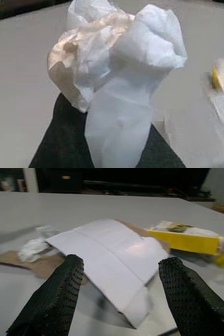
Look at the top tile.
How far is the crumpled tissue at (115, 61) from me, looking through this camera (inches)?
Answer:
Somewhere near 2.6 inches.
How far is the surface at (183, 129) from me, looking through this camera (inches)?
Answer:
Somewhere near 11.7 inches.
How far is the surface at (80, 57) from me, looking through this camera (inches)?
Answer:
Somewhere near 2.7 inches.
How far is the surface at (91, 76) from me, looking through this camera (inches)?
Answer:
Somewhere near 2.6 inches.
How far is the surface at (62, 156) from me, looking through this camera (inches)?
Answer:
Somewhere near 2.5 inches.
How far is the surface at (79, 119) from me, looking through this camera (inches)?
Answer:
Somewhere near 2.7 inches.
